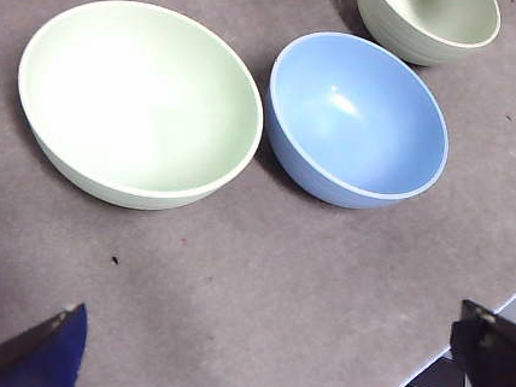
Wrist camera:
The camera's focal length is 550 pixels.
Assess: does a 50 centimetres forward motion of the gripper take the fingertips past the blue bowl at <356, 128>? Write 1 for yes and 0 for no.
1
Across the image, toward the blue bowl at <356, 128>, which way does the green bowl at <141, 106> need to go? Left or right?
Right
